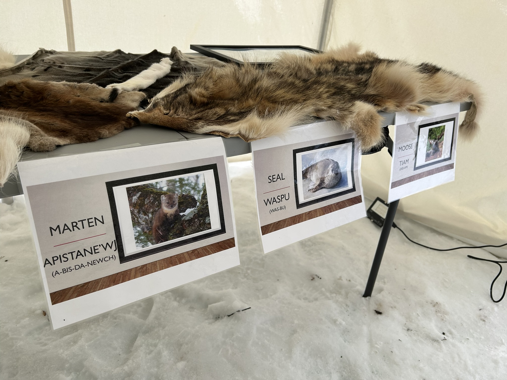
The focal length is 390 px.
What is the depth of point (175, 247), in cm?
58.4
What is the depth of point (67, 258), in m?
0.51
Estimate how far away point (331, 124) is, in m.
0.73
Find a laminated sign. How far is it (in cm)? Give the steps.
Position in the image: (129, 224)
Endpoints: (37, 251), (229, 192)
Apparent span = √((229 - 37)² + (251 - 192)²) = 201 px
Physical span ≈ 28.2 cm
Depth = focal length × physical span / apparent span = 390 × 28.2 / 201 = 54.7 cm
